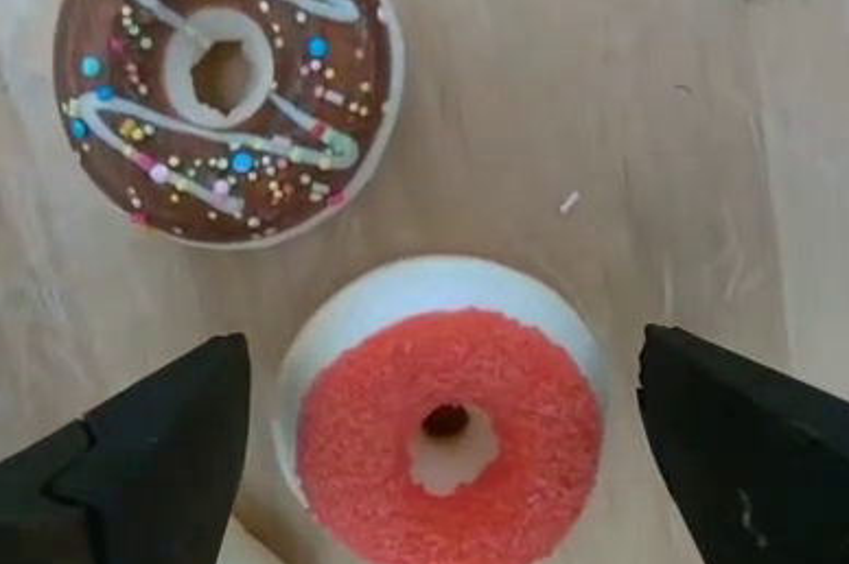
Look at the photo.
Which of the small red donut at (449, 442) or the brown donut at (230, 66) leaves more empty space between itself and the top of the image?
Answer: the small red donut
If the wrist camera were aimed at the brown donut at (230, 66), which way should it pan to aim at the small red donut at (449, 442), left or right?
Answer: right
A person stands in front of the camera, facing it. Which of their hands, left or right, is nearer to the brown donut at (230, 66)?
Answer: right
